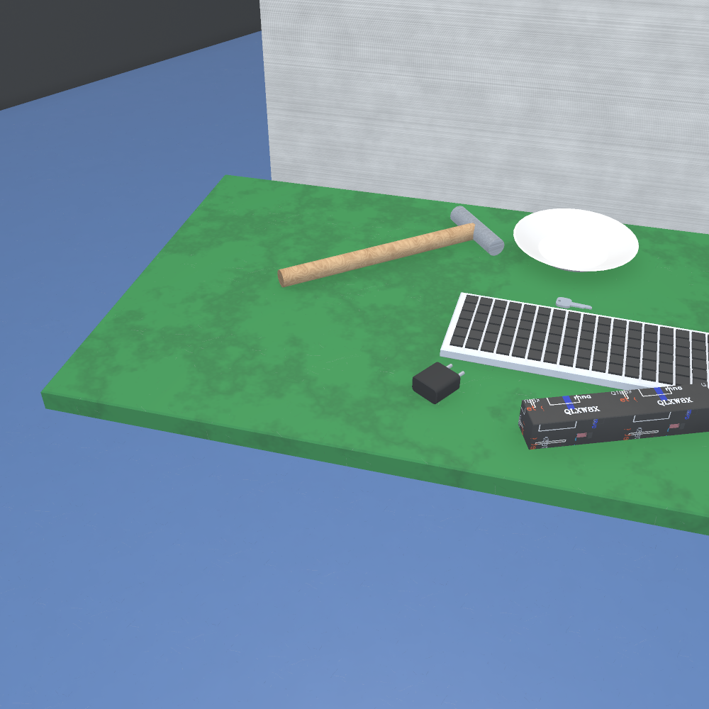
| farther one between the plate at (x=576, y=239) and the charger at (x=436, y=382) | The plate. |
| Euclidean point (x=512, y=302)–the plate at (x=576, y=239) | 22 centimetres. |
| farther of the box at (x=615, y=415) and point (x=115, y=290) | Point (x=115, y=290). |
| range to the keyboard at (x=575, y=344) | 104 centimetres. |
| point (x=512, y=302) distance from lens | 111 centimetres. |
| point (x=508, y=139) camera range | 153 centimetres. |
